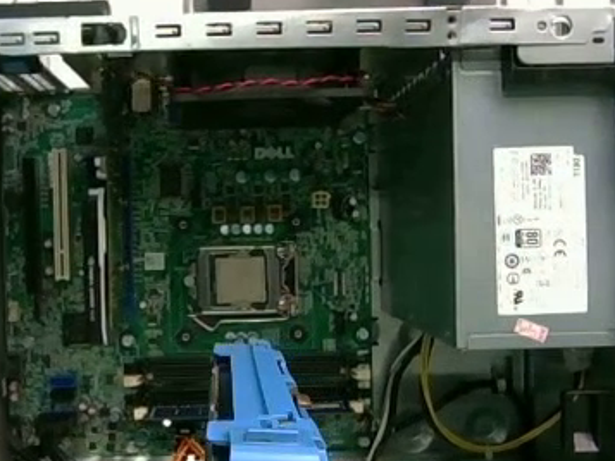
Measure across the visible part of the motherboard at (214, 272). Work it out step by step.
True size ≈ 24.3 cm
Opposite edges: (5, 277), (371, 270)
Apparent size = √((371 − 5)² + (277 − 270)²) = 366 px
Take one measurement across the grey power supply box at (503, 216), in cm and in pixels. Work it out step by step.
True size ≈ 13.4 cm
Opposite edges: (503, 57), (503, 348)
Apparent size = 348 − 57 = 291 px
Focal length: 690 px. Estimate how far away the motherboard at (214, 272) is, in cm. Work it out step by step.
Depth = focal length × true size ÷ apparent size = 690 × 24.3 ÷ 366 = 45.8 cm
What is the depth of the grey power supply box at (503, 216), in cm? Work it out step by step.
Depth = focal length × true size ÷ apparent size = 690 × 13.4 ÷ 291 = 31.8 cm
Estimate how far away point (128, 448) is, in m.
0.453
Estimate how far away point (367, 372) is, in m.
0.441
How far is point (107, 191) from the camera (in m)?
0.385
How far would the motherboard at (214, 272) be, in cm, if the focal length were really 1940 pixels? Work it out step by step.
Depth = focal length × true size ÷ apparent size = 1940 × 24.3 ÷ 366 = 128.8 cm
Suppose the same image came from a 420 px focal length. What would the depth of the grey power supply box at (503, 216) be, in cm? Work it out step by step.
Depth = focal length × true size ÷ apparent size = 420 × 13.4 ÷ 291 = 19.3 cm
